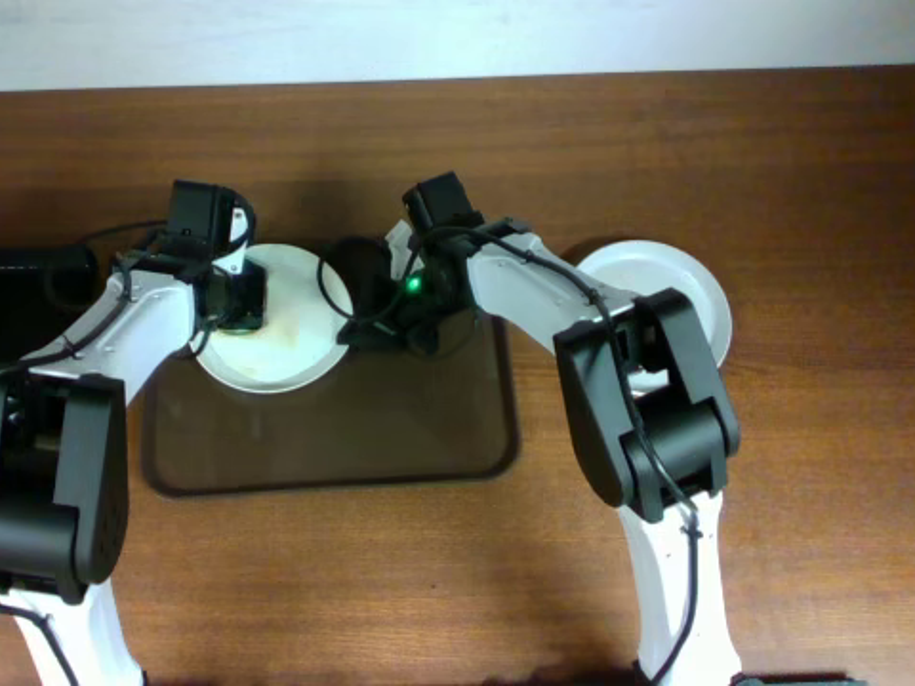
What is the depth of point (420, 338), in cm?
90.4
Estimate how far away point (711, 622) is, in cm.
64.1
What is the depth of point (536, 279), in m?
0.662
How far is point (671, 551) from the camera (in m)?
0.604
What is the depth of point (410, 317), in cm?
87.6
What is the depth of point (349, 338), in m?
0.957
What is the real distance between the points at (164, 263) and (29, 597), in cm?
27.9
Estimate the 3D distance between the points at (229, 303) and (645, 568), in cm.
44.5
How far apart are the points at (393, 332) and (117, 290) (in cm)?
31.9
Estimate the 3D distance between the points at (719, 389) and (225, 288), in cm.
45.5
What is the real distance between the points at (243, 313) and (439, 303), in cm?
19.8
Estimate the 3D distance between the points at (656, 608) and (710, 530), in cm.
8.0
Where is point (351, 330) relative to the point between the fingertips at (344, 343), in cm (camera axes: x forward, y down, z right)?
-1.2, -1.5, 0.9
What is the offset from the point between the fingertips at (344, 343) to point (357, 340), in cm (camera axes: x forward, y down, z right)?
-3.2, -0.4, 1.5
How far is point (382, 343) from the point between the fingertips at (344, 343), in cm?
7.7
